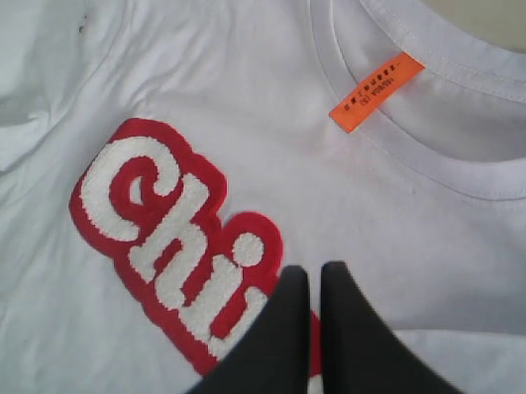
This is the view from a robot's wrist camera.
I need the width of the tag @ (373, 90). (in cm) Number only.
1.5

